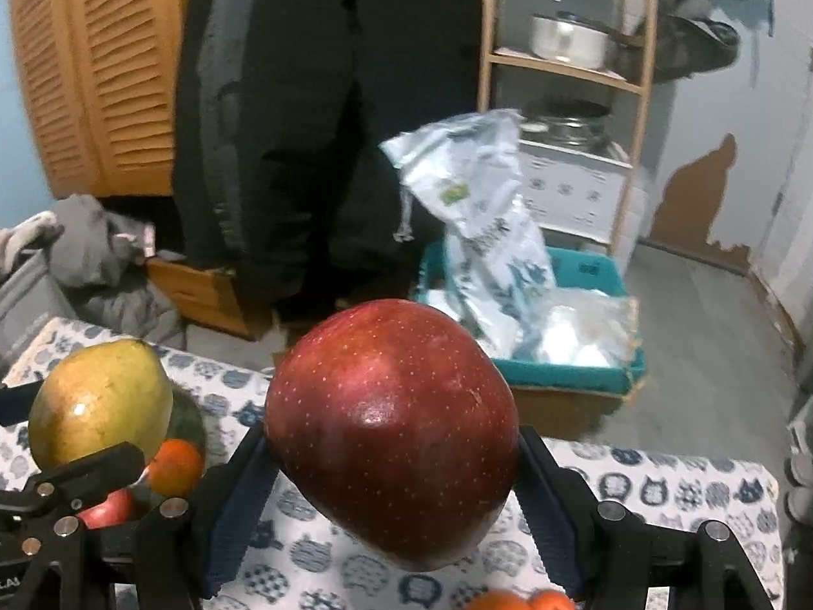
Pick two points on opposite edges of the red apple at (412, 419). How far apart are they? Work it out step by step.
Real size ≈ 6.1 cm
Endpoints: (314, 507), (485, 354)
Size in pixels = √((485 - 314)² + (507 - 354)²) = 229 px
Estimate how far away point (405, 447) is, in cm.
8.5
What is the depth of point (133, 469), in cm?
12.7
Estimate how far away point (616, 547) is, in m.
0.062
